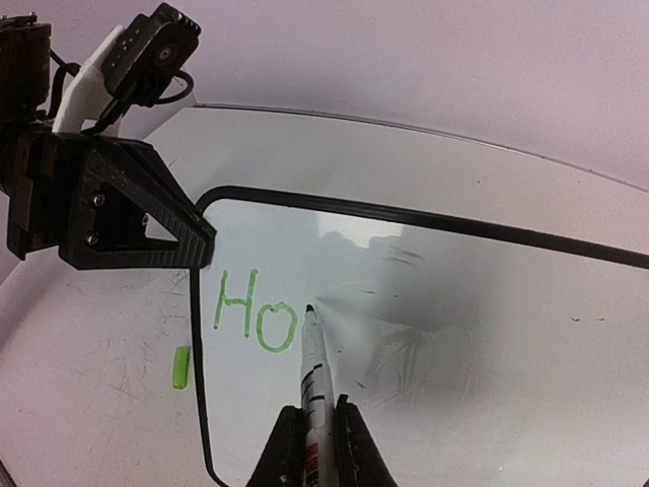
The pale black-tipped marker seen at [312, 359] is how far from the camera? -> ~0.111 meters
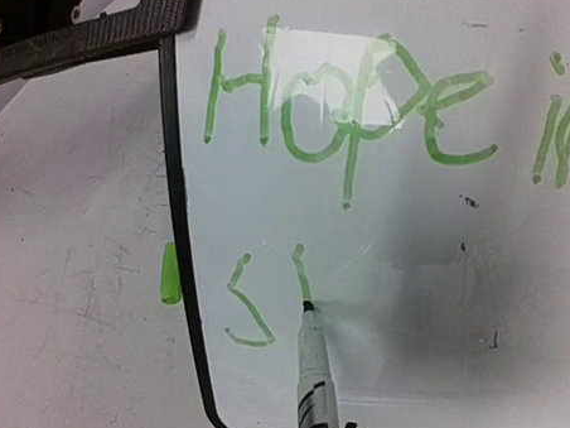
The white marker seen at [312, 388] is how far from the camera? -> ~0.102 meters
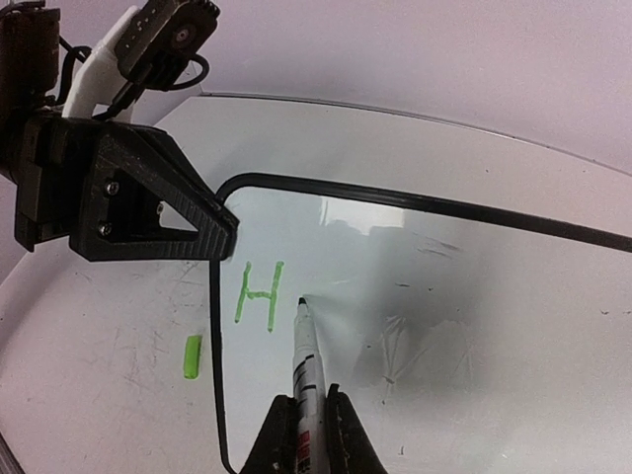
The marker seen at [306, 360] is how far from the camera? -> ~0.104 meters
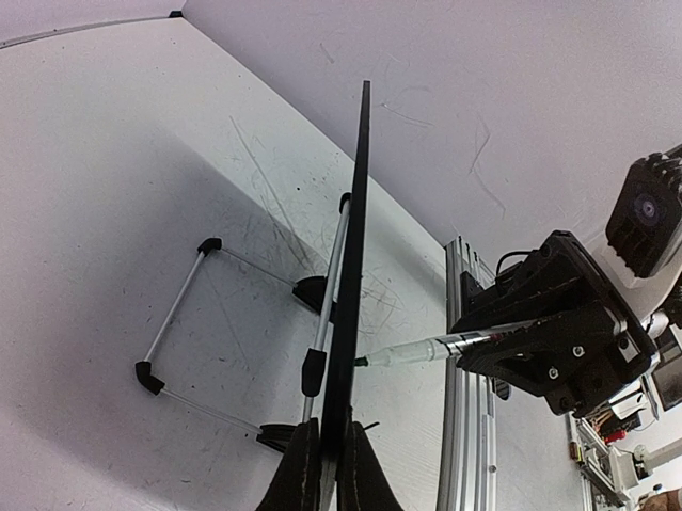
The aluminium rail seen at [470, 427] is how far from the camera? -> ~0.425 meters
